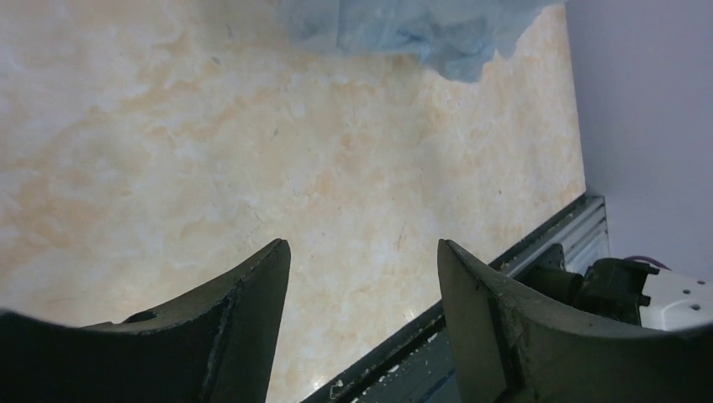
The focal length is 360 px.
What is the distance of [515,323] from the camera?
74 mm

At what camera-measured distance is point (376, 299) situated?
37.1 cm

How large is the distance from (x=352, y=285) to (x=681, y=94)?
2.101 ft

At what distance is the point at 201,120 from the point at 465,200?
319mm

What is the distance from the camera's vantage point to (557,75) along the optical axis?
606 mm

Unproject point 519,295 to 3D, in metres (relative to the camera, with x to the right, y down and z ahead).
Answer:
(0.040, 0.024, 0.092)

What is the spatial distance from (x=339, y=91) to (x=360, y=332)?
23.3cm

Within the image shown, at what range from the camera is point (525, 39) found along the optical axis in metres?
0.541

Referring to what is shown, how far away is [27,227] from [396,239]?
11.48 inches

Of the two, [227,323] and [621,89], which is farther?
[621,89]

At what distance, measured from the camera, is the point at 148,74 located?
242mm

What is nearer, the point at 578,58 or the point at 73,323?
the point at 73,323

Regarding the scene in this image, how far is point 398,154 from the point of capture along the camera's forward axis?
0.385 m

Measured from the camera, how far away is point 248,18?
283 millimetres

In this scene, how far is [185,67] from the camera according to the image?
256mm

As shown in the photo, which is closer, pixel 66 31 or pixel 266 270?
pixel 266 270

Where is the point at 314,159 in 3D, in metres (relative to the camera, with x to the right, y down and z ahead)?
(-0.042, -0.037, 0.323)

